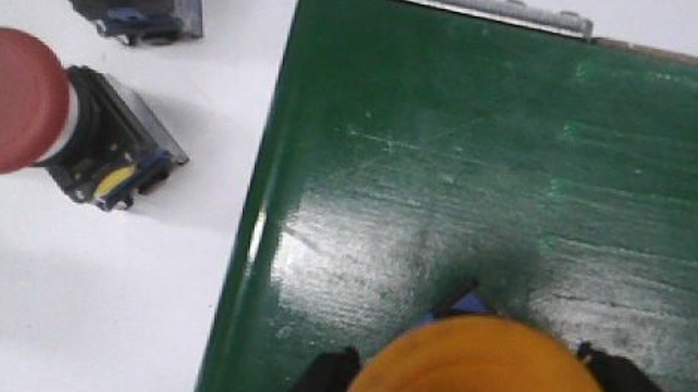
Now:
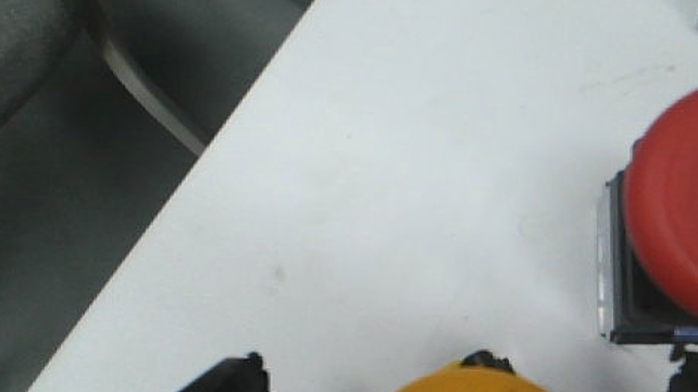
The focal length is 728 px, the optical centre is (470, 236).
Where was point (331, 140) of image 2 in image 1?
out of view
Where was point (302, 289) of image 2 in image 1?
out of view
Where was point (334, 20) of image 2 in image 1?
out of view
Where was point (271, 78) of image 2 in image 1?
out of view
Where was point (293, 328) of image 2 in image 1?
out of view
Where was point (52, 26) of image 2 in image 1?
out of view
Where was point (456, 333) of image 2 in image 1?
out of view
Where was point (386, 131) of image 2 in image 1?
out of view
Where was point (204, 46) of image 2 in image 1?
out of view
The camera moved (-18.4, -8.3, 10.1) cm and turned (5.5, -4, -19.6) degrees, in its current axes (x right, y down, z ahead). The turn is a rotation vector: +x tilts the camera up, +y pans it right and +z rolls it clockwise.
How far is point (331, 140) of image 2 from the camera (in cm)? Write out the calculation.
In image 1: out of view, so can't triangulate
Estimated depth ~ 18.9 cm
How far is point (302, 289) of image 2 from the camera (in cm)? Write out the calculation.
In image 1: out of view, so can't triangulate
Estimated depth ~ 18.3 cm
